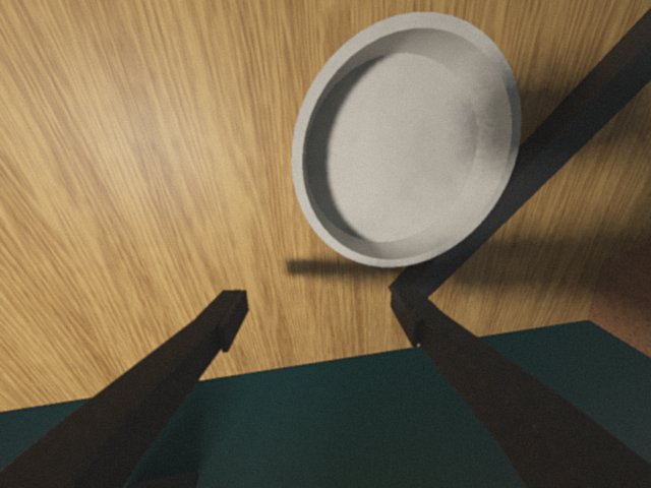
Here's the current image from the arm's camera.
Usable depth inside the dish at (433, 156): 20 millimetres
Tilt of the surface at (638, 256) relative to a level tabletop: 90 degrees
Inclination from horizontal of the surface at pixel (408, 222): 0 degrees
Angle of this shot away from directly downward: 25 degrees
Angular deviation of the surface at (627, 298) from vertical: 0 degrees
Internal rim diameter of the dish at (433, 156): 104 millimetres
